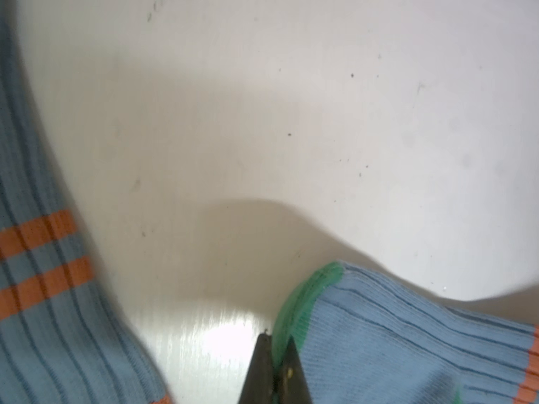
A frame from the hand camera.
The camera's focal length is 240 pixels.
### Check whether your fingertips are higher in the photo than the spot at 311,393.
Yes.

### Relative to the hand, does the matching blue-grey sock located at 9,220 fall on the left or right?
Left.

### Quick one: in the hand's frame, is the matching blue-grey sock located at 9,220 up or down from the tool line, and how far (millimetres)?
Up by 43 mm.

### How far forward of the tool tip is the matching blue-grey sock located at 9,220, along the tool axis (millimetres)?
20 mm.

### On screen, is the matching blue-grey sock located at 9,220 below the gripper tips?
No.

